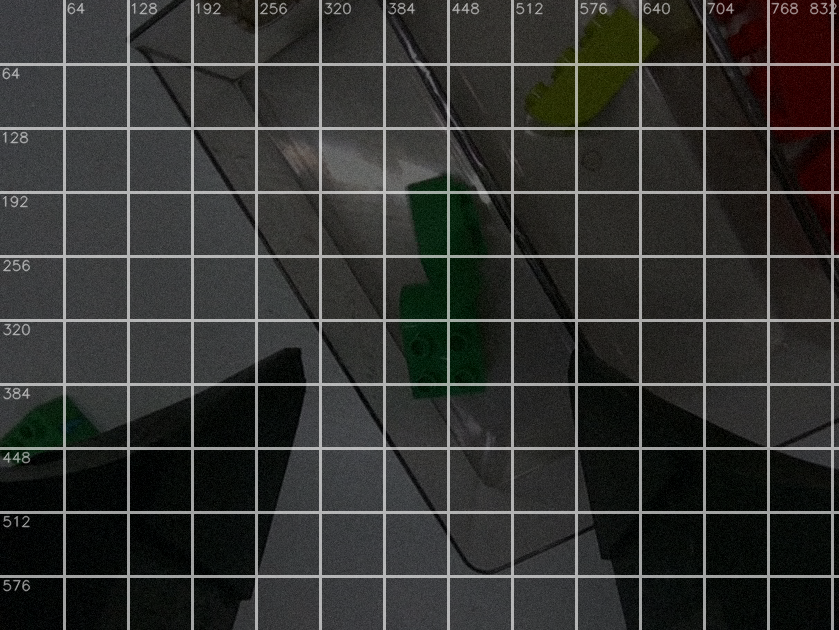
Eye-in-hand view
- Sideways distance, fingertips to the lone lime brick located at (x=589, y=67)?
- right 2.0 inches
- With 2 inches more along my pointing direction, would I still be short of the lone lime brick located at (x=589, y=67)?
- yep
